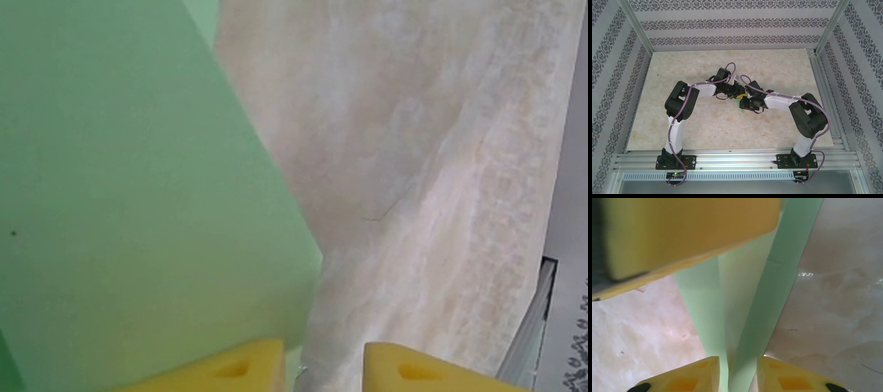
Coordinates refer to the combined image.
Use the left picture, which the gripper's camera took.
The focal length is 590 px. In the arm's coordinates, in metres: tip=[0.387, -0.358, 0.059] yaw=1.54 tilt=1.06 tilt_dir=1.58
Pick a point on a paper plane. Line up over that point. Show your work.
Paper plane: at (78, 135)
Where the gripper would land: (149, 293)
Offset right in the picture ≈ -0.017 m
Offset up in the picture ≈ 0.041 m
Picture right, in the arm's axes = (cos(yaw), sin(yaw)) = (cos(1.54), sin(1.54)) = (0.031, 1.000)
Picture up, in the arm's axes = (-sin(yaw), cos(yaw)) = (-1.000, 0.031)
Move = offset right × picture right + offset up × picture up = -0.017 × (0.031, 1.000) + 0.041 × (-1.000, 0.031) = (-0.042, -0.016) m
Goal = tip + move = (0.387, -0.358) + (-0.042, -0.016) = (0.345, -0.374) m
Distance to move = √((-0.042)² + (-0.016)²) = 0.045 m
Lined up before the move (within 0.02 m)? 0.045 ≥ 0.02, so no
